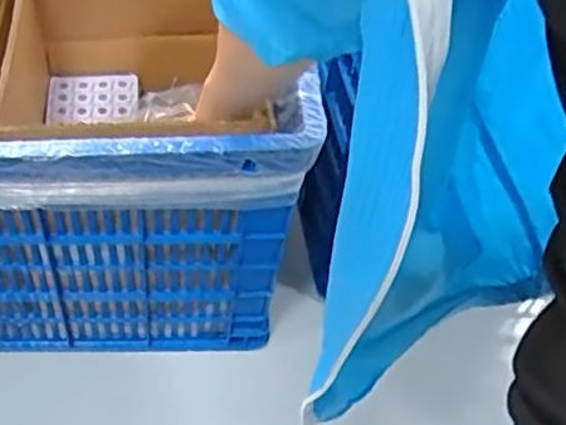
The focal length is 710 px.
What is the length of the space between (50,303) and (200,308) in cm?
19.8

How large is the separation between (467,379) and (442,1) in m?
0.939

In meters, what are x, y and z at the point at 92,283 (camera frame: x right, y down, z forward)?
(-0.240, 0.090, 0.864)

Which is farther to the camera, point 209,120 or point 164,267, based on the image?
point 164,267

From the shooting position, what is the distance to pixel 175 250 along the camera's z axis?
32.69 inches

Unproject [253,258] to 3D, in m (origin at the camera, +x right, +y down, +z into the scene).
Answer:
(-0.036, 0.054, 0.824)

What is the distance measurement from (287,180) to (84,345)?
1.410 ft

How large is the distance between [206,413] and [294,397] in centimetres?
13.5

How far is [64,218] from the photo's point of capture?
2.451ft

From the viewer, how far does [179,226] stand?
784 mm

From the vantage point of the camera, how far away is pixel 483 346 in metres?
1.138

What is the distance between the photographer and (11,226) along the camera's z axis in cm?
75.7

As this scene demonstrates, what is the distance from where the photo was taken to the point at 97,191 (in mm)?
676

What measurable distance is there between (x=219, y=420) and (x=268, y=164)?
20.43 inches

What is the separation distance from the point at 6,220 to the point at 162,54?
1.407 feet

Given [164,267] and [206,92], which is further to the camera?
[164,267]

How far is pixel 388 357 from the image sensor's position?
0.639 metres

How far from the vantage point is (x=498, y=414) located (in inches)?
42.86

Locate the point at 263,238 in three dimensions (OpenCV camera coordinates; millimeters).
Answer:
(-24, 30, 817)

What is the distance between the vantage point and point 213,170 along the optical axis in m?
0.705
